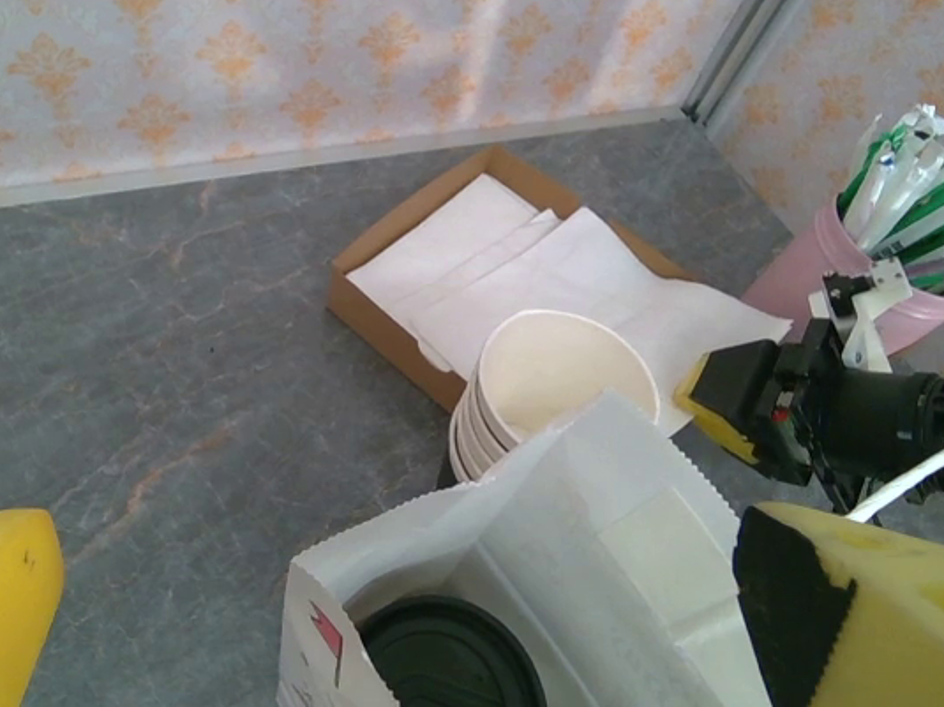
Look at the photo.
is the gripper right of the coffee at (450, 658) -> no
Straight-line distance, gripper fingertips to the paper bag at (604, 520)? No need to be exact. -> approx. 0.17 m
How far ahead of the fingertips is the coffee at (450, 658), measured along the gripper's pointing direction? No need to be exact. -> approx. 0.11 m
How far is the coffee at (450, 658) displaced vertically from the end effector's aim, in the end effector frame? No need to be exact. -> down 0.18 m
